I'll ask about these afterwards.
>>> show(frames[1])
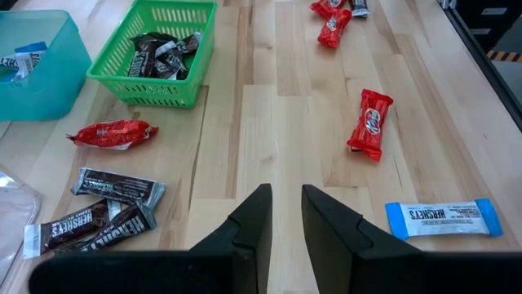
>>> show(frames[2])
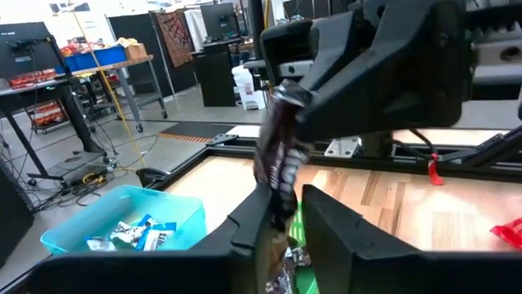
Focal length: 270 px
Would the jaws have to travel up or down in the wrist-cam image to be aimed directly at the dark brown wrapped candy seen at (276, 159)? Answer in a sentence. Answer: That's a move up.
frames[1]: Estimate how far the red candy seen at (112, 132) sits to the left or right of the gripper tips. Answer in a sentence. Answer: It comes to 17.1 centimeters left.
